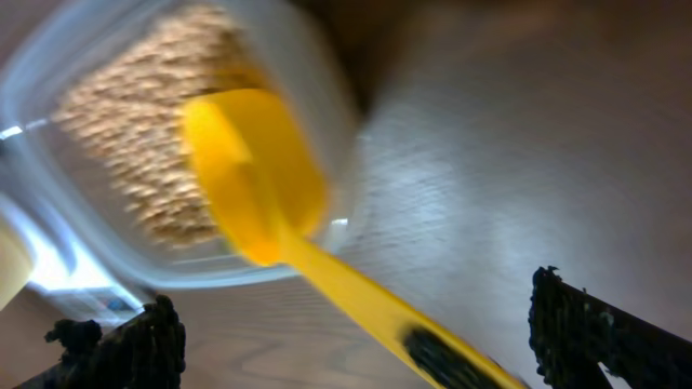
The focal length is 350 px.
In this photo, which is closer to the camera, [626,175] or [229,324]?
[626,175]

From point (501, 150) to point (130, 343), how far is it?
0.510 ft

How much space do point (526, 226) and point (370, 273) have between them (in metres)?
0.101

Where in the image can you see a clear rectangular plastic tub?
(76, 231)

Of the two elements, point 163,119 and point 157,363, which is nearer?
point 157,363

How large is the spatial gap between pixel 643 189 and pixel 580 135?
0.122 feet

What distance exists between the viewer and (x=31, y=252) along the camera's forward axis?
0.305 metres

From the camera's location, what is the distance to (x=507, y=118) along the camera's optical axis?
0.152 m

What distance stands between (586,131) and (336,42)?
0.372 ft

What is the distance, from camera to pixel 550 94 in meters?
0.142

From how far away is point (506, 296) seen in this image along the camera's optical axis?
0.205 metres

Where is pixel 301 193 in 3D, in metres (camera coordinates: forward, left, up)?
(0.139, 0.016, -0.001)

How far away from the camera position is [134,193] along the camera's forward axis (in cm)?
18.6

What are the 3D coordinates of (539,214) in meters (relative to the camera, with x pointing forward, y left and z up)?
(0.171, -0.096, -0.011)

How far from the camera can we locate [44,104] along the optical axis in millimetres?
156

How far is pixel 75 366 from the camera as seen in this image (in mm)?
64

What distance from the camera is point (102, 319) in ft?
1.313

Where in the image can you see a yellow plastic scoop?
(254, 178)

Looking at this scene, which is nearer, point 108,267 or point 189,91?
point 189,91
